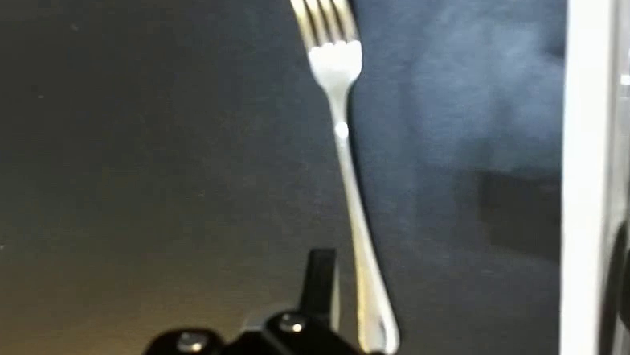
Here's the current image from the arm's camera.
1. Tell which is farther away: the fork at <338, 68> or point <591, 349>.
fork at <338, 68>
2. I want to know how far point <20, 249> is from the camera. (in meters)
0.394
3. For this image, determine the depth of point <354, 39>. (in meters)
0.269
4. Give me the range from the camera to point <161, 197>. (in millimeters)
336
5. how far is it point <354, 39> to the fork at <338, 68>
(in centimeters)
1.5
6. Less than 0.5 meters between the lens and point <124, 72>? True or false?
True
